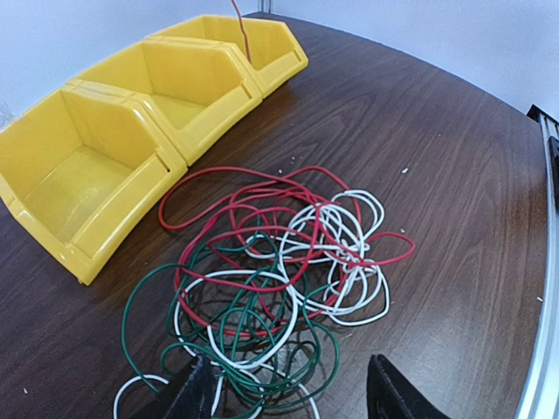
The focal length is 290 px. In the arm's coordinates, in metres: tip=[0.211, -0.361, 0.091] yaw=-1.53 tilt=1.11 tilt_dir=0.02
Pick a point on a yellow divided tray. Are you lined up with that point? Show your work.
Yellow divided tray: pixel (92, 156)
Going straight down, the gripper lands at: (282, 390)
Error right in the picture ≈ -0.209 m
Error up in the picture ≈ 0.198 m
Picture right, in the arm's axes = (cos(yaw), sin(yaw)) = (cos(-1.53), sin(-1.53)) = (0.041, -0.999)
Picture up, in the arm's axes = (-sin(yaw), cos(yaw)) = (0.999, 0.041)
Move = error right × picture right + error up × picture up = -0.209 × (0.041, -0.999) + 0.198 × (0.999, 0.041) = (0.189, 0.217) m
New position = tip + move = (0.211, -0.361) + (0.189, 0.217) = (0.400, -0.144) m
Distance to move = √(0.189² + 0.217²) = 0.288 m
Lined up (within 0.02 m)? 0.288 ≥ 0.02, so no
